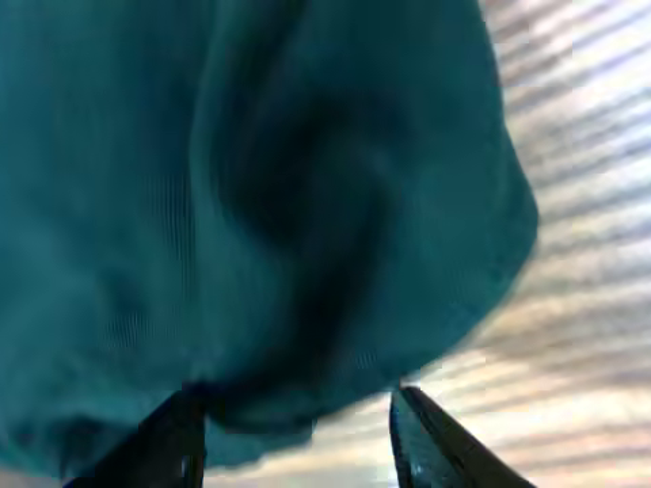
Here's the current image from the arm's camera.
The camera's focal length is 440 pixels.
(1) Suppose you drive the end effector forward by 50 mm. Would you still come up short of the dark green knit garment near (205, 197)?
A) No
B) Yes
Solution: A) No
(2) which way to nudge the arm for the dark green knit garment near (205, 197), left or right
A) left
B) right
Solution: A) left
